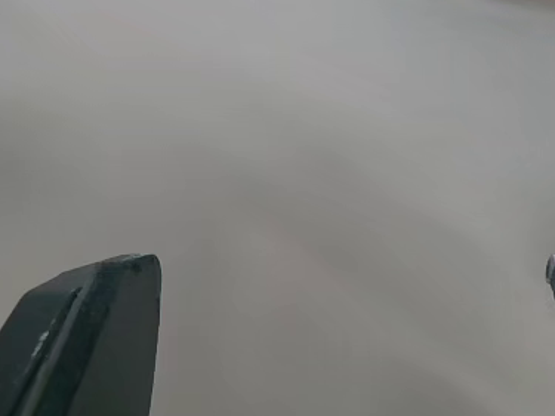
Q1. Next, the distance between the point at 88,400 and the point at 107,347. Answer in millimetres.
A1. about 8 millimetres

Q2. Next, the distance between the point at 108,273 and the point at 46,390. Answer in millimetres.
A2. about 22 millimetres

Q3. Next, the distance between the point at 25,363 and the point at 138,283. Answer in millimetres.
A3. about 27 millimetres

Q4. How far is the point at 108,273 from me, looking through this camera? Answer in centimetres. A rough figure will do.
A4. about 8 centimetres

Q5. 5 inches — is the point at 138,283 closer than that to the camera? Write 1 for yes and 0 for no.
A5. 1

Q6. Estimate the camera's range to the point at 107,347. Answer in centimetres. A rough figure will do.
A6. about 7 centimetres

